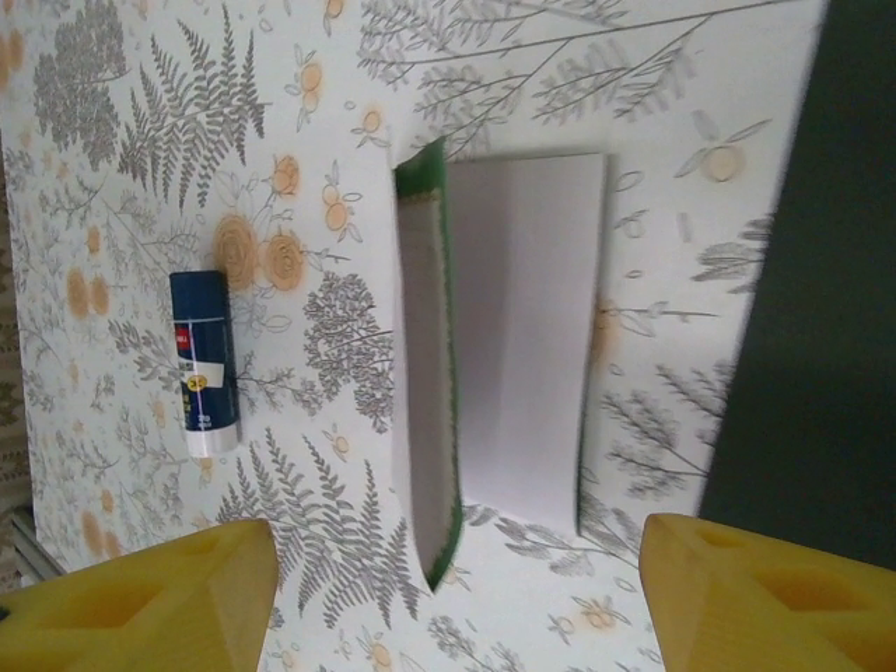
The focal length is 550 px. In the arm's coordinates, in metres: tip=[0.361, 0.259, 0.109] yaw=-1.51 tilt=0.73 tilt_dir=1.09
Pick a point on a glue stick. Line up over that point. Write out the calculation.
Glue stick: at (203, 364)
Where the gripper would land: (640, 428)
Error right in the picture ≈ -0.215 m
Error up in the picture ≈ 0.007 m
Picture right, in the arm's axes = (cos(yaw), sin(yaw)) = (cos(-1.51), sin(-1.51)) = (0.061, -0.998)
Picture up, in the arm's axes = (-sin(yaw), cos(yaw)) = (0.998, 0.061)
Move = error right × picture right + error up × picture up = -0.215 × (0.061, -0.998) + 0.007 × (0.998, 0.061) = (-0.006, 0.215) m
New position = tip + move = (0.361, 0.259) + (-0.006, 0.215) = (0.355, 0.474) m
Length of the move = √((-0.006)² + 0.215²) = 0.215 m
Lined up before the move (within 0.02 m)? 0.215 ≥ 0.02, so no
